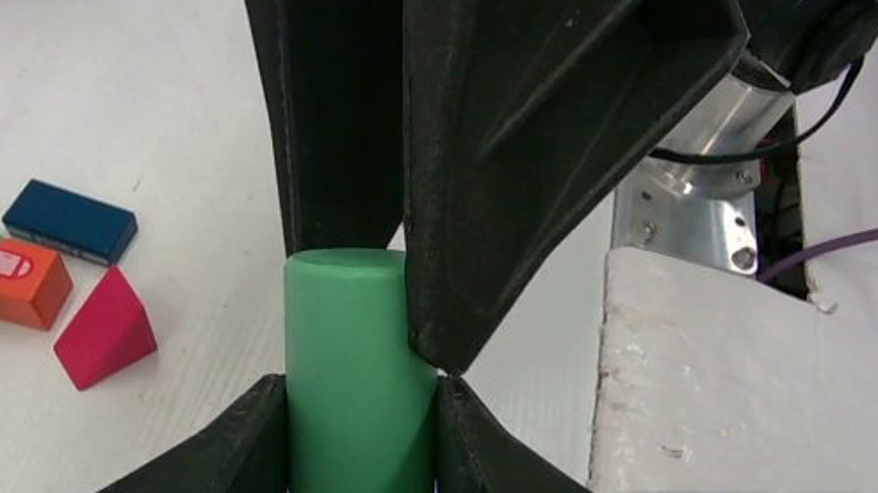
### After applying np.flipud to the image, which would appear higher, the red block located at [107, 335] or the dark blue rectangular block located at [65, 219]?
the red block

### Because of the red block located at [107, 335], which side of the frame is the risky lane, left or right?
left

